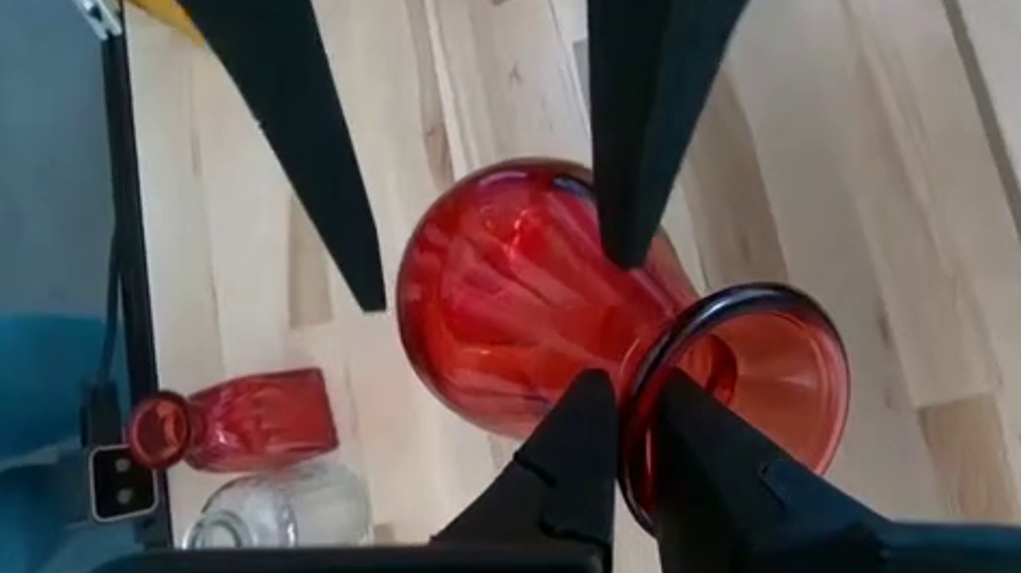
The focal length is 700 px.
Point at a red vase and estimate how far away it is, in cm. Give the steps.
Location: (255, 423)
Edges: (130, 444), (328, 411)
Apparent size = sqrt((328 - 130)^2 + (444 - 411)^2) = 201 px
Real size: about 10.9 cm
Depth = focal length * real size / apparent size = 700 * 10.9 / 201 = 38.0 cm
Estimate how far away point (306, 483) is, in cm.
37.9
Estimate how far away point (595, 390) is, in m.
0.095
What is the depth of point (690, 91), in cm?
10.8
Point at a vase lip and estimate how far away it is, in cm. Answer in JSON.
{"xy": [752, 298], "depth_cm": 10.4}
